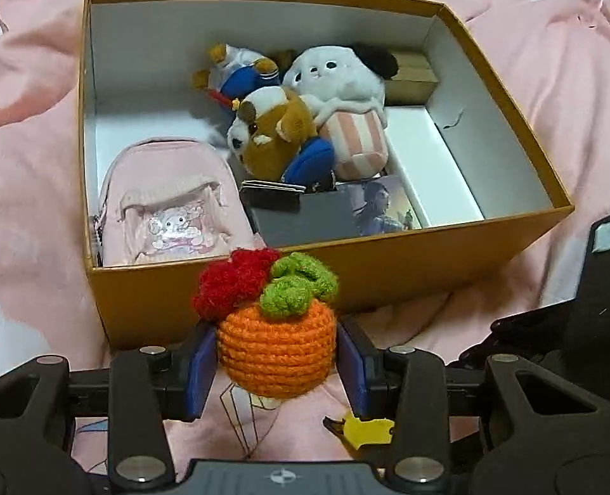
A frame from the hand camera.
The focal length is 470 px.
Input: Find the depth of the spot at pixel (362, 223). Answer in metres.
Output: The camera is 0.338 metres from the spot at pixel (362, 223).
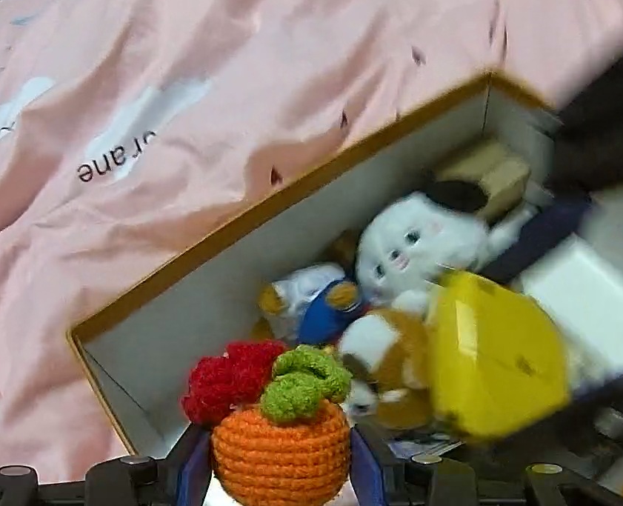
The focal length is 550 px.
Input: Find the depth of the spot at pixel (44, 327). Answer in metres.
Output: The camera is 0.325 metres from the spot at pixel (44, 327).
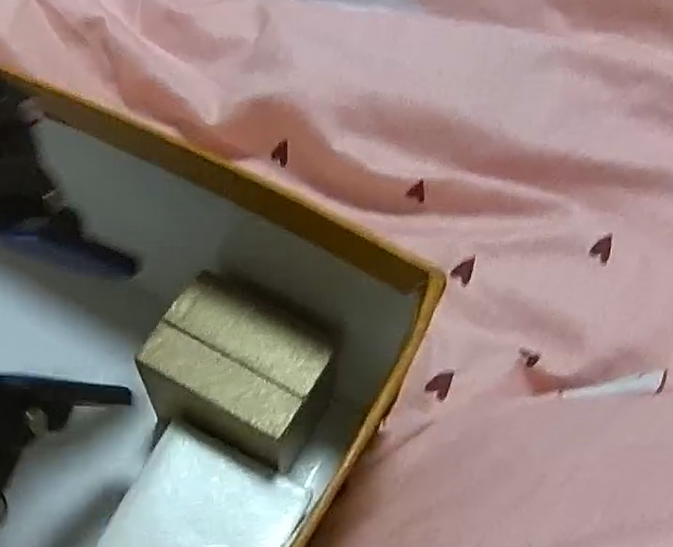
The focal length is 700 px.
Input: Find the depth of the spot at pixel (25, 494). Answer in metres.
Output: The camera is 0.251 metres from the spot at pixel (25, 494).
